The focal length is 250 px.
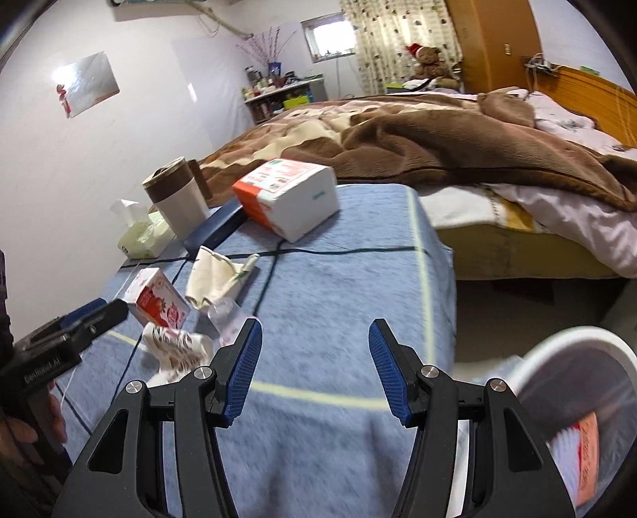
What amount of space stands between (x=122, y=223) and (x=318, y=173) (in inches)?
54.85

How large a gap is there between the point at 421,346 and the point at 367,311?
0.06 meters

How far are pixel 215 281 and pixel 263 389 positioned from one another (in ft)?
0.42

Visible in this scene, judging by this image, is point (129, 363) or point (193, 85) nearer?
point (129, 363)

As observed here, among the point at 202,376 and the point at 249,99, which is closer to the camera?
the point at 202,376

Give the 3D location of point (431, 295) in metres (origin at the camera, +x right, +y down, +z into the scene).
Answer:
(0.105, 0.027, 0.197)

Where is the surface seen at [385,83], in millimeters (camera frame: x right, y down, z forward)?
(708, -1753, 1814)

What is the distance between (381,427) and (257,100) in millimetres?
2640

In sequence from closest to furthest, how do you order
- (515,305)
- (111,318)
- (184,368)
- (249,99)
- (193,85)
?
1. (111,318)
2. (184,368)
3. (515,305)
4. (193,85)
5. (249,99)

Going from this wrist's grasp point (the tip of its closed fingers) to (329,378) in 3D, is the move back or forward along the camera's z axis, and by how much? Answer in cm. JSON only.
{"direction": "forward", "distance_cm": 3.9}

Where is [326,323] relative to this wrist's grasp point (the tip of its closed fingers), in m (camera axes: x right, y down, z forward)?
(0.011, 0.013, 0.076)

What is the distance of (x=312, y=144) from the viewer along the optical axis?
2.054 ft

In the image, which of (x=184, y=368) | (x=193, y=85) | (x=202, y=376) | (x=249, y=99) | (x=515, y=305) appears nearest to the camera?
(x=202, y=376)

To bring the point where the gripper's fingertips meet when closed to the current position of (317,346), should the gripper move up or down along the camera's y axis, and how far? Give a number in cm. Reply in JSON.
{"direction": "down", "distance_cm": 2.9}

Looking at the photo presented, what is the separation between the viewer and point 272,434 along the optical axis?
146mm

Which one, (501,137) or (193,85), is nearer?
(501,137)

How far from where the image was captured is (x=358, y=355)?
6.92 inches

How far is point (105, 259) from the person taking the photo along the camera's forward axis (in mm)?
1016

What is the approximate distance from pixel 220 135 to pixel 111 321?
6.897 feet

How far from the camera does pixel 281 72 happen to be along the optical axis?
2.02 m

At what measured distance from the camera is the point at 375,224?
28.5cm

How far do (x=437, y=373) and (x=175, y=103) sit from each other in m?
2.01

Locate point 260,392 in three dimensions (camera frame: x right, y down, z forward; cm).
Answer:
(-4.0, 10.1, 17.3)

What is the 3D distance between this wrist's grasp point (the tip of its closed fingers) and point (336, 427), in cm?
7.5

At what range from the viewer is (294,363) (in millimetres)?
186

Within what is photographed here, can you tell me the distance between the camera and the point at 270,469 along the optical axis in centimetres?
12.6

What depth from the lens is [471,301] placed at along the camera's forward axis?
0.68 m
